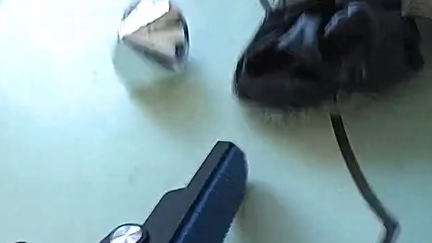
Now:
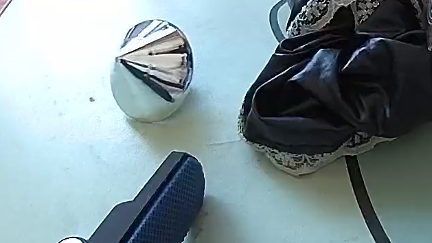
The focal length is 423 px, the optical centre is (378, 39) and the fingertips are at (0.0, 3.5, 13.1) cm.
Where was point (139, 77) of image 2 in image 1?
[140, 52]
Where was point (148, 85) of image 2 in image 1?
[150, 59]
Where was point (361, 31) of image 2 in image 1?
[341, 0]
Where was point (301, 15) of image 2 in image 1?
out of view
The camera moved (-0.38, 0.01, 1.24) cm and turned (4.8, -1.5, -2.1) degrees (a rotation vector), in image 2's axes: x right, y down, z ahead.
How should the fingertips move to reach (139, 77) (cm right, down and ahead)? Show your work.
Same point in image 1: (140, 52)
Lens distortion: too large to triangulate
Estimated depth ≈ 11.7 cm
Right of the camera ≈ -7.5 cm
Down from the camera ≈ 1.2 cm
From the fingertips = (right, down, depth) − fingertips = (-7.5, 1.2, 11.7) − (0.0, 3.5, 13.1) = (-7.5, -2.3, -1.4) cm
Between the fingers? no
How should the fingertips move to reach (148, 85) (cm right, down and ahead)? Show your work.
Same point in image 1: (150, 59)
Lens distortion: too large to triangulate
Estimated depth ≈ 11.9 cm
Right of the camera ≈ -7.2 cm
Down from the camera ≈ 1.4 cm
From the fingertips = (right, down, depth) − fingertips = (-7.2, 1.4, 11.9) − (0.0, 3.5, 13.1) = (-7.2, -2.1, -1.2) cm
Between the fingers? no
